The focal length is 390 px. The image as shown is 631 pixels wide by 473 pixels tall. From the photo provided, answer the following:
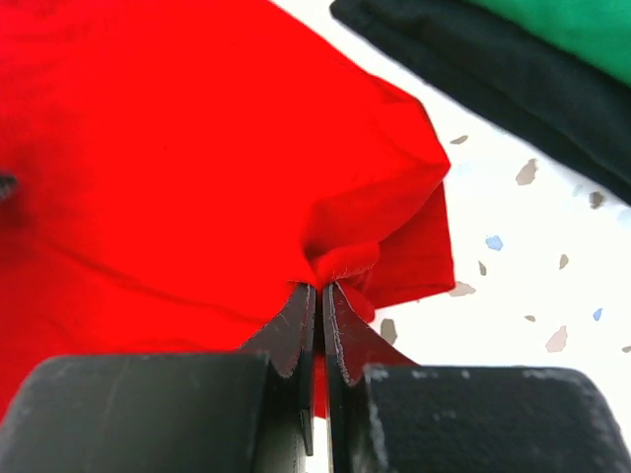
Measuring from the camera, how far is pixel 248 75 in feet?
1.090

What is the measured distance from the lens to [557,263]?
0.882 ft

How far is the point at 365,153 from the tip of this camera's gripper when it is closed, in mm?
163

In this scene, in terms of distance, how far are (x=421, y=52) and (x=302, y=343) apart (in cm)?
26.2

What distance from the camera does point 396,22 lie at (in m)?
0.269

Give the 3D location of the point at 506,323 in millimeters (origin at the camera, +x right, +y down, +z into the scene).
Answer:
(130, 58, 273)

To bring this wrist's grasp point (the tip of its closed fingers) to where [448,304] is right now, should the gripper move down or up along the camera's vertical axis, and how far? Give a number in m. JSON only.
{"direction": "down", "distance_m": 0.027}

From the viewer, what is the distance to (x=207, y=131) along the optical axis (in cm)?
33.7

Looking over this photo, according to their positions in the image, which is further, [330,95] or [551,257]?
[330,95]

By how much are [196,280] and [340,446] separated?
282 millimetres

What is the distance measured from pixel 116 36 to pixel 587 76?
391 mm

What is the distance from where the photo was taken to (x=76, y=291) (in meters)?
0.352

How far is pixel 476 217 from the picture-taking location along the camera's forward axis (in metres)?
0.284

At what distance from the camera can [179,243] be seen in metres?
0.333

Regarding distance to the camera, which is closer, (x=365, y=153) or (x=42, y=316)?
(x=365, y=153)

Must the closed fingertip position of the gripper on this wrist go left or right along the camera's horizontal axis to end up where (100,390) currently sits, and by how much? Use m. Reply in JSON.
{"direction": "left", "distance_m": 0.017}

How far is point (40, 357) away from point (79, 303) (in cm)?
6.6

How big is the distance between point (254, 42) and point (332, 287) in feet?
0.916

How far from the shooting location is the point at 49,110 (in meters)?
0.381

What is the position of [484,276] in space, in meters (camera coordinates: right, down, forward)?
(0.116, 0.024, 0.279)

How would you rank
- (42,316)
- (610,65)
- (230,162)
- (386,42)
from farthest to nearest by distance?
(42,316), (230,162), (386,42), (610,65)

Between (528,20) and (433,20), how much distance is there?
0.062 m

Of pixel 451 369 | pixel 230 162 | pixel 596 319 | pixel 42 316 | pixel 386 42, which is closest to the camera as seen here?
pixel 451 369

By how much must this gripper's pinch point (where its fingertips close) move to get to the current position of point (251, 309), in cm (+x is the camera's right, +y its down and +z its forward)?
(-5.6, 3.7, 16.4)

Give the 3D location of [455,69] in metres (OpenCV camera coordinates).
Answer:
(0.093, -0.121, 0.269)

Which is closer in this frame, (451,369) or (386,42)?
(451,369)

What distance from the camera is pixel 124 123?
360 millimetres
